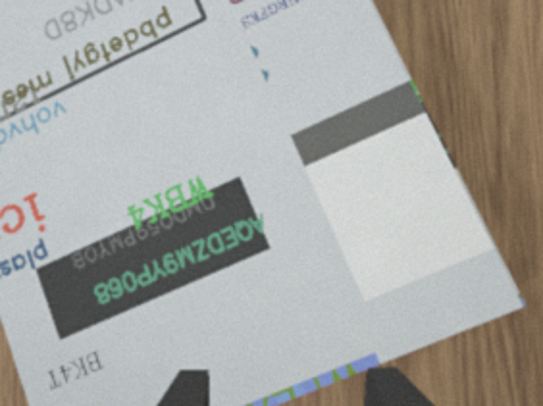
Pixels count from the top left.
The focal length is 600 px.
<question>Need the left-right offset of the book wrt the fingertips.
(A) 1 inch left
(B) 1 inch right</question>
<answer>(A)</answer>
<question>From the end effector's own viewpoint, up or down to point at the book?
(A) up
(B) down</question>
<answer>(A)</answer>
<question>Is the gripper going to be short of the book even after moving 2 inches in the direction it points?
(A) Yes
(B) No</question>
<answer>(A)</answer>
